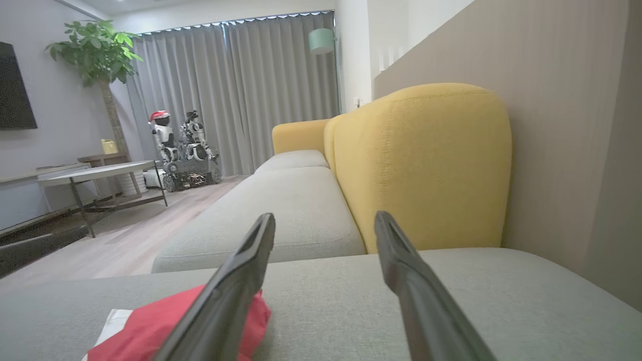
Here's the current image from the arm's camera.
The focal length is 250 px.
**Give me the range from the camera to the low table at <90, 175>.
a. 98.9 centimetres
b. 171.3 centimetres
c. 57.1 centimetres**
b.

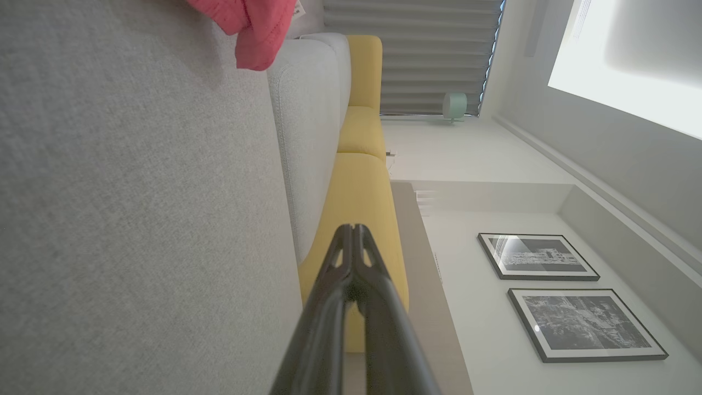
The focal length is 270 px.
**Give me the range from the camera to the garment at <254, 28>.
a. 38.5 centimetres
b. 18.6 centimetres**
b.

